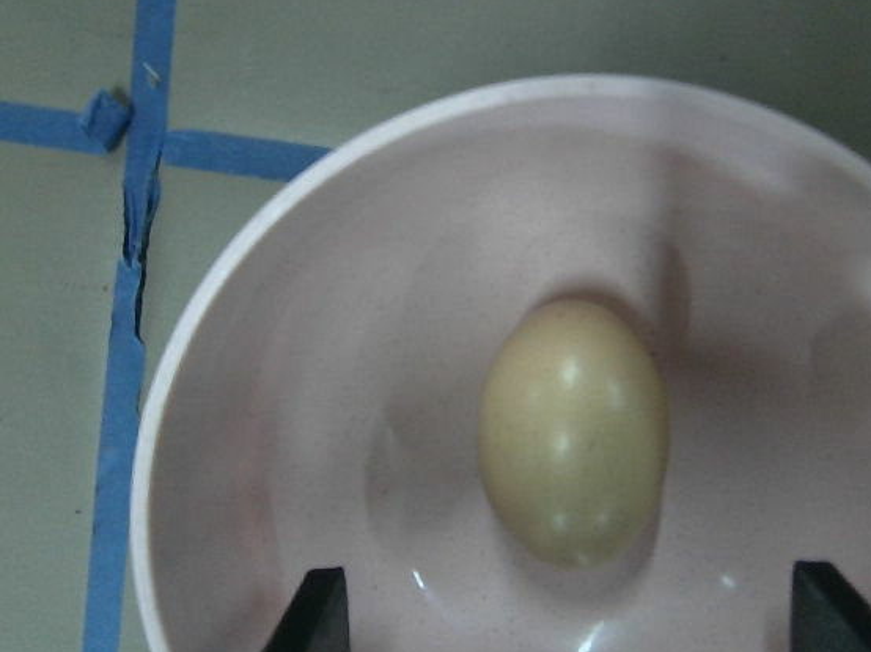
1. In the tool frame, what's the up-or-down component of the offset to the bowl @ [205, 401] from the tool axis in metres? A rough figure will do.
It's 0.05 m up.
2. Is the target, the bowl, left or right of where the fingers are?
Left, that's it.
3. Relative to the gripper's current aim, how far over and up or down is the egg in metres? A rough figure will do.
Go 0.00 m right and 0.04 m up.
